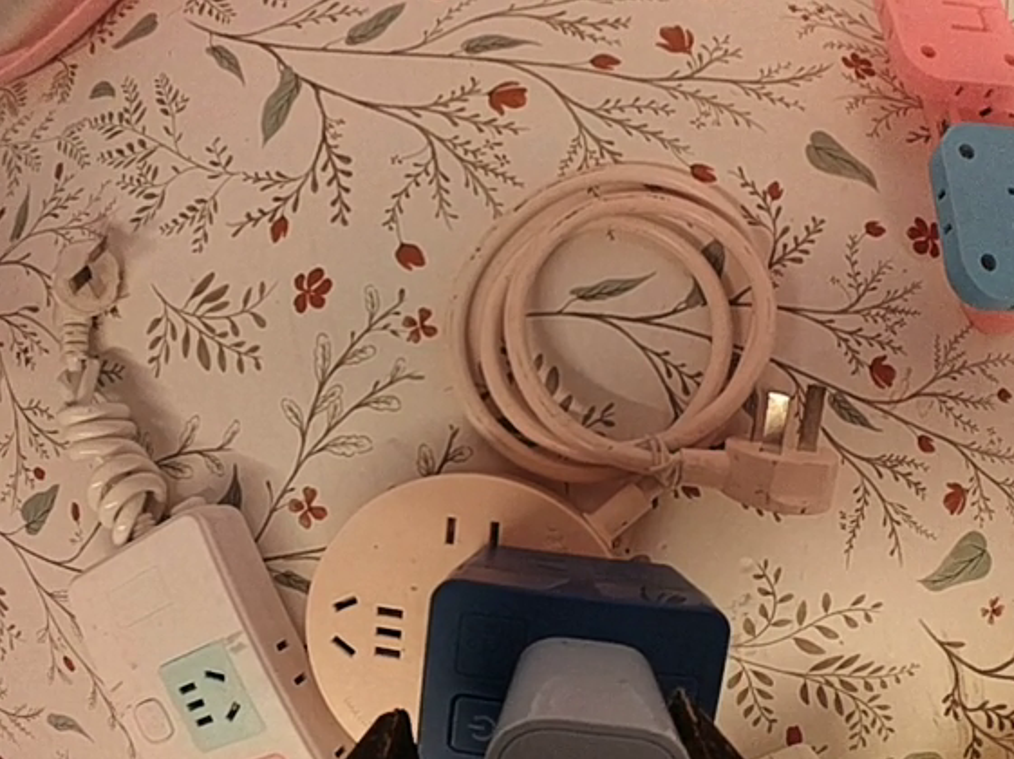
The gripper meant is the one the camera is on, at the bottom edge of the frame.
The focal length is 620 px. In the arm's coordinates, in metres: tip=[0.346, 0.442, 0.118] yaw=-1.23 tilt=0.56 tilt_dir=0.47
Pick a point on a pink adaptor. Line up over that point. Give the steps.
Pink adaptor: at (76, 15)
Going straight down, the gripper lands at: (539, 738)
Offset right in the picture ≈ -0.243 m
Offset up in the picture ≈ 0.286 m
Picture right, in the arm's axes = (cos(yaw), sin(yaw)) = (cos(-1.23), sin(-1.23)) = (0.334, -0.942)
Picture up, in the arm's axes = (-sin(yaw), cos(yaw)) = (0.942, 0.334)
Move = offset right × picture right + offset up × picture up = -0.243 × (0.334, -0.942) + 0.286 × (0.942, 0.334) = (0.188, 0.324) m
Target = tip + move = (0.346, 0.442) + (0.188, 0.324) = (0.534, 0.766) m
Distance to move = √(0.188² + 0.324²) = 0.375 m
Lined up before moving (within 0.02 m)? 0.375 ≥ 0.02, so no
